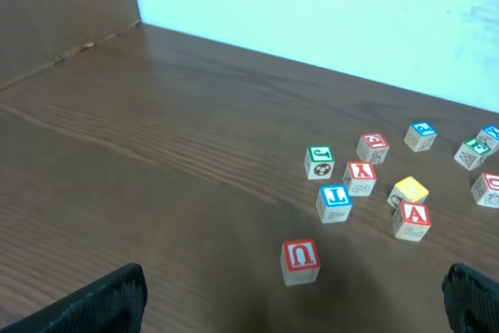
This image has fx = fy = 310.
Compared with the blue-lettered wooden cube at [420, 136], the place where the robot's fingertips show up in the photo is lower.
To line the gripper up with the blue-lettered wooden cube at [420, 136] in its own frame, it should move 18.0cm to the right and 7.5cm down.
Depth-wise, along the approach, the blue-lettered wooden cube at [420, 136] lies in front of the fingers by 34.2cm.
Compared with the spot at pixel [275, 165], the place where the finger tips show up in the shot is lower.
